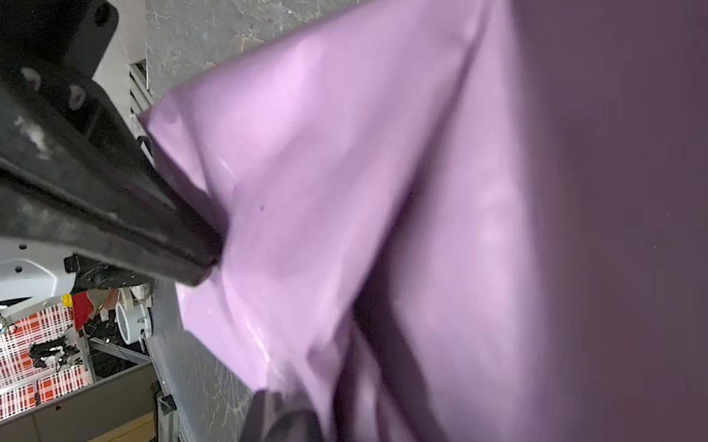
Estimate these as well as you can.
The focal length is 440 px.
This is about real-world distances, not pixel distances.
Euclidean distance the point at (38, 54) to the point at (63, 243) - 6.8 centimeters
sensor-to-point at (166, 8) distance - 45.8 centimeters
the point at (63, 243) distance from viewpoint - 9.7 centimeters
